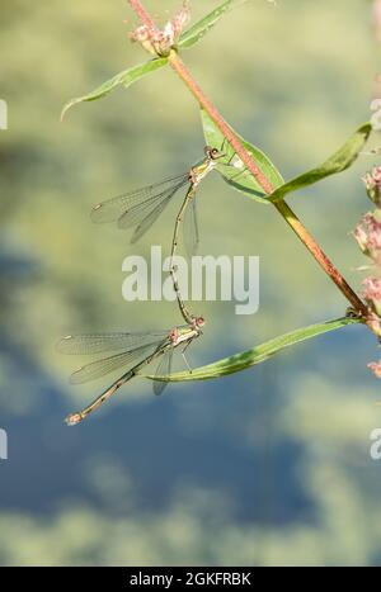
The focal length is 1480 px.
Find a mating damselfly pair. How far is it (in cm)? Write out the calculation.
Location: (155, 341)
Endpoints: (81, 420), (206, 148)
Size in the image = sqrt((206 - 81)^2 + (420 - 148)^2) = 299 px
Physical size ≈ 7.8 cm
Depth = focal length * physical size / size in the image = 1480 * 7.8 / 299 = 38.6 cm
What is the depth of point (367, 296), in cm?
26.7
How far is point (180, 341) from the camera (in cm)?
37.7
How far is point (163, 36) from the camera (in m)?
0.28
